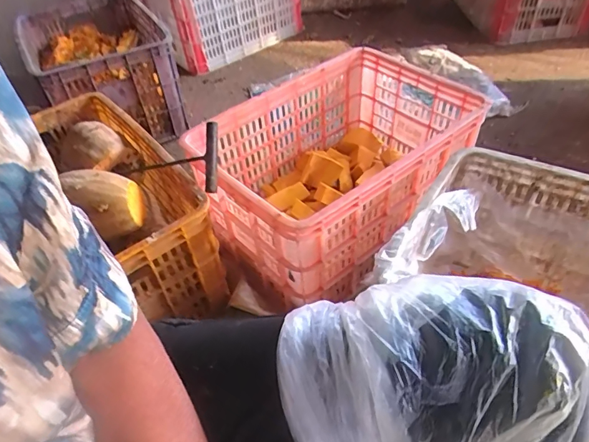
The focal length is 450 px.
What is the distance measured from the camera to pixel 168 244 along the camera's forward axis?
702 millimetres

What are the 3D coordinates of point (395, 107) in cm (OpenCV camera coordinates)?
(23.9, -27.0, 106.6)

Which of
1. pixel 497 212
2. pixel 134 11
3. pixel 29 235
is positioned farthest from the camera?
pixel 134 11

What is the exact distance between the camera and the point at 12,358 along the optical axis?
0.718 ft

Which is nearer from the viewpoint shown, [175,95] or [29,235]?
[29,235]

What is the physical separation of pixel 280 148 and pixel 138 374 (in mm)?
779

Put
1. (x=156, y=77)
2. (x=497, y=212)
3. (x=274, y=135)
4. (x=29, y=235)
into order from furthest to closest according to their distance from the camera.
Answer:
(x=156, y=77), (x=274, y=135), (x=497, y=212), (x=29, y=235)

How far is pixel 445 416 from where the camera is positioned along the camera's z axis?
262 mm

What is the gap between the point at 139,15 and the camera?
1.322 meters

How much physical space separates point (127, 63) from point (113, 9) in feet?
1.615

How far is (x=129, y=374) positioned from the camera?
0.974 feet

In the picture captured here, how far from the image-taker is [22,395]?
0.741 ft

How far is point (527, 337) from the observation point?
267 millimetres

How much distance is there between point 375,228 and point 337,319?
0.532 metres

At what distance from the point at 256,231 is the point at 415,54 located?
3.452 ft

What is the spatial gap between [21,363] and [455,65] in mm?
1523

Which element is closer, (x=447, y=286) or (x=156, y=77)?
(x=447, y=286)

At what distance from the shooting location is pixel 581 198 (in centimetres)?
74.8

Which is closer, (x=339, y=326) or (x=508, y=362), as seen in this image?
(x=508, y=362)

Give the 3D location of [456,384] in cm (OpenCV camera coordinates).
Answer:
(9.5, 9.6, 26.4)

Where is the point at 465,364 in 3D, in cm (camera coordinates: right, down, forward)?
(10.1, 8.5, 26.7)

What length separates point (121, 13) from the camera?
1.459 meters

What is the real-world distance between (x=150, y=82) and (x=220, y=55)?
1.423 ft
